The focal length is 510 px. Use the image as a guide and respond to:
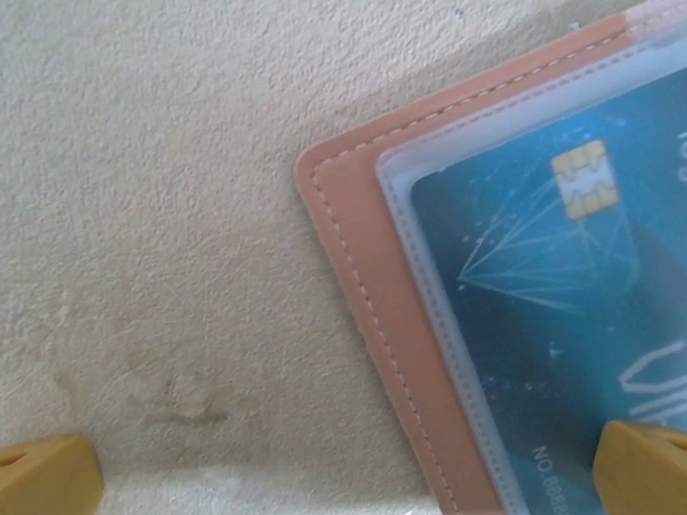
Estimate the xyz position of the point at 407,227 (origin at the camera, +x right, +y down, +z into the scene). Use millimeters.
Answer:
(11, -5, 87)

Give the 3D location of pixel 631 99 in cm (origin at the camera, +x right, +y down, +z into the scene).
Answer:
(4.7, -2.6, 8.3)

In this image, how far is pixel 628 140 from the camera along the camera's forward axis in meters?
0.083

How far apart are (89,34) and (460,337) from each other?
0.263 feet

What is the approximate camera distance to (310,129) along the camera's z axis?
8.7cm

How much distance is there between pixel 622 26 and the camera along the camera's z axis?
83 mm

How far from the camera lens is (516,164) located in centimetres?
8.3

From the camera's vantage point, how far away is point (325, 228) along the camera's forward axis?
0.291 feet

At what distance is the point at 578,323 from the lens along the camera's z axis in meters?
0.089

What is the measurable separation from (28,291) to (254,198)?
0.140 ft

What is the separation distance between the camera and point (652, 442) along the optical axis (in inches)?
3.14

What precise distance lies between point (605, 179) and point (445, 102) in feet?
0.096

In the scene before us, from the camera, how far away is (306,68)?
0.279 feet

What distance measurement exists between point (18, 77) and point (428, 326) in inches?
3.15
